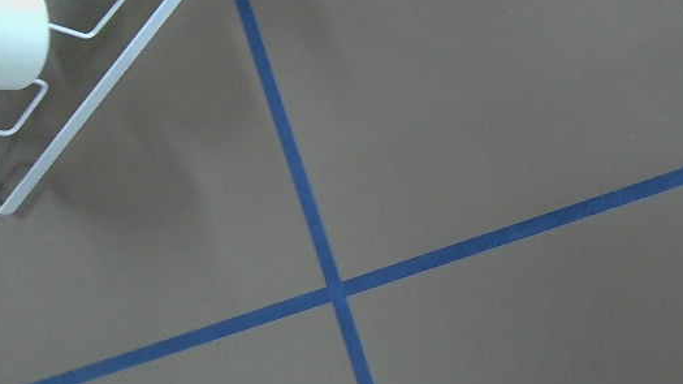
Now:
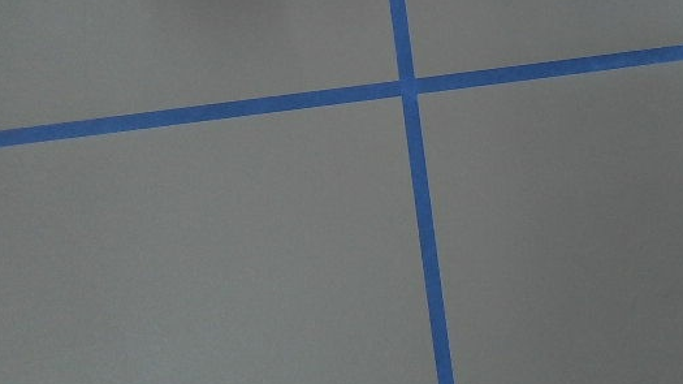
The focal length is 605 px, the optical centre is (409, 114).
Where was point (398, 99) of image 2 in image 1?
[329, 305]
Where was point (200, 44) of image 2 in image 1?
[142, 287]
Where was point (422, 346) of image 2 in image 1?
out of view
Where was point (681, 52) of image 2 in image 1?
[602, 203]
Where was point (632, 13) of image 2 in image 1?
[542, 173]
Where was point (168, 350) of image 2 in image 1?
out of view
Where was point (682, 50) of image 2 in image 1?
[603, 200]
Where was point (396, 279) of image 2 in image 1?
out of view
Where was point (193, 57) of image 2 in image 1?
[137, 301]
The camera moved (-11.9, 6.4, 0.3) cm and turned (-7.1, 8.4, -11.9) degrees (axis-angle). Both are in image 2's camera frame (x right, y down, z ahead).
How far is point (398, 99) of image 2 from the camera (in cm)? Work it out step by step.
Same point in image 1: (329, 305)
Lens distortion: small
With the camera's turn undone = (329, 305) rotated by (7.1, -8.4, 11.9) degrees = (210, 201)
Parallax in x = 210 − 398 = -188 px
Pixels from centre = 210 − 409 = -199 px
Depth = (focal length × move right − pixels from centre × move ahead) ÷ parallax = (605 × (-11.9) − (-199) × 0.3) ÷ (-188) = (-7199.5 − (-59.7)) ÷ (-188) = -7139.8 ÷ (-188) = 38.0 cm
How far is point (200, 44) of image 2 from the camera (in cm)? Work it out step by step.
Same point in image 1: (142, 287)
Lens distortion: small
With the camera's turn undone = (142, 287) rotated by (7.1, -8.4, 11.9) degrees = (11, 149)
Parallax in x = 11 − 200 = -189 px
Pixels from centre = 11 − 409 = -398 px
Depth = (focal length × move right − pixels from centre × move ahead) ÷ parallax = (605 × (-11.9) − (-398) × 0.3) ÷ (-189) = (-7199.5 − (-119.4)) ÷ (-189) = -7080.1 ÷ (-189) = 37.5 cm
